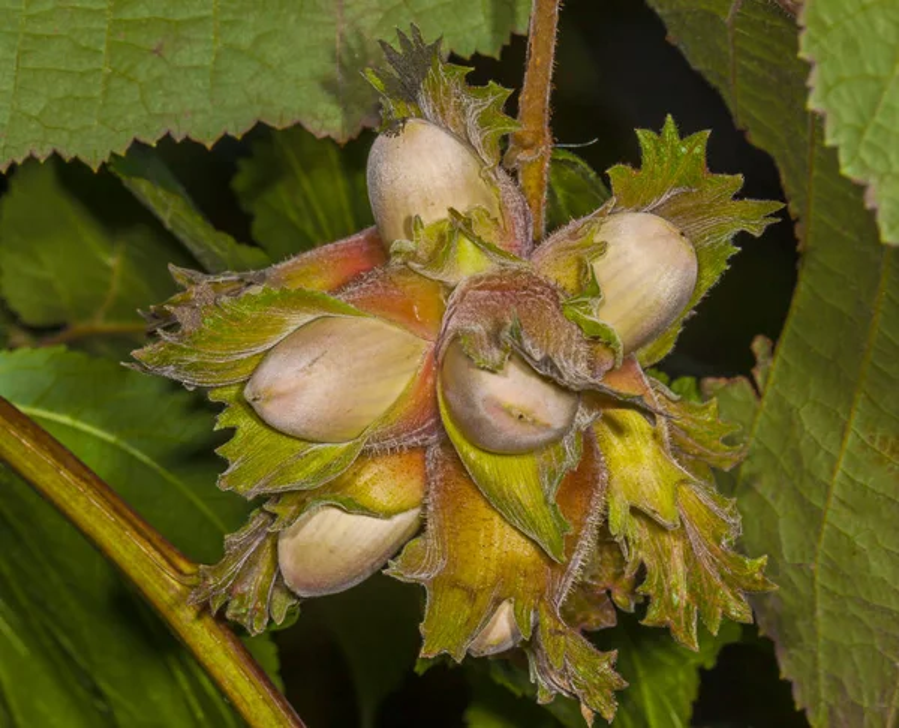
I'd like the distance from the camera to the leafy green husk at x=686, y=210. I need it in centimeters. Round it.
around 24 centimetres

